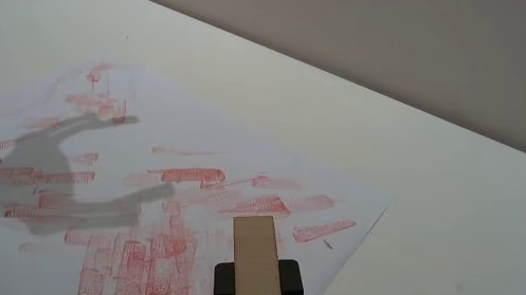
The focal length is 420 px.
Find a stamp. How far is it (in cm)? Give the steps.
Position in the image: (256, 272)
Endpoints: (234, 283), (281, 279)
Size in pixels = √((281 − 234)² + (283 − 279)²) = 47 px
Actual size ≈ 1.7 cm
Depth = focal length × actual size ÷ size in pixels = 420 × 1.7 ÷ 47 = 15.2 cm
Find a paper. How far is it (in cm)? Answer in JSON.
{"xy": [151, 231], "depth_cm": 24.7}
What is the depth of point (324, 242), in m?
0.251
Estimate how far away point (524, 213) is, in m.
0.286
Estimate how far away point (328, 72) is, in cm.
42.5
